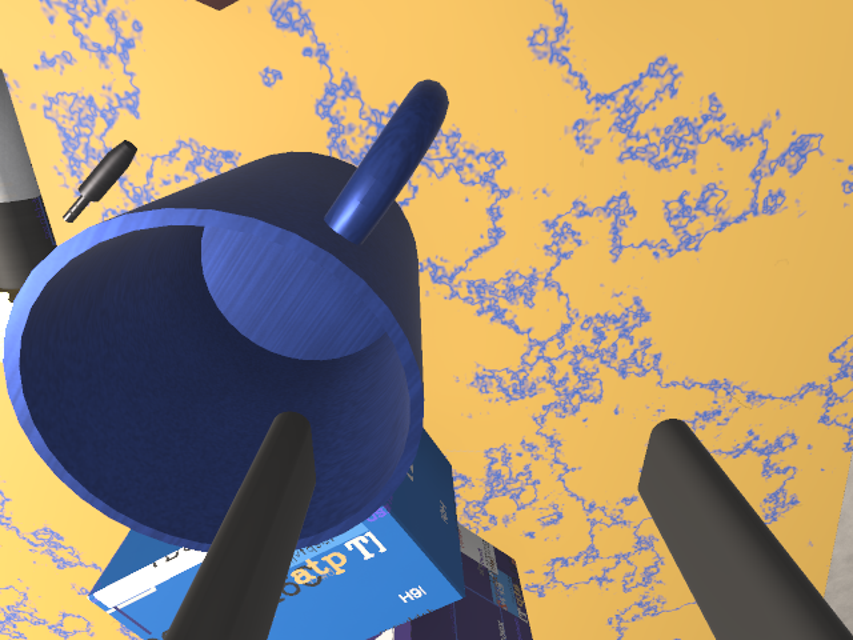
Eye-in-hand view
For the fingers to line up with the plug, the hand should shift 125 mm to the left.
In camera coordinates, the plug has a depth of 170 mm.
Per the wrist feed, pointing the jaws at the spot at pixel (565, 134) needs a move up.
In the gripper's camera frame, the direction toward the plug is up.
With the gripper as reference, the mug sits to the left.
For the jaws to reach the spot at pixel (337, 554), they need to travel 41 mm to the left, 66 mm down and 31 mm forward.
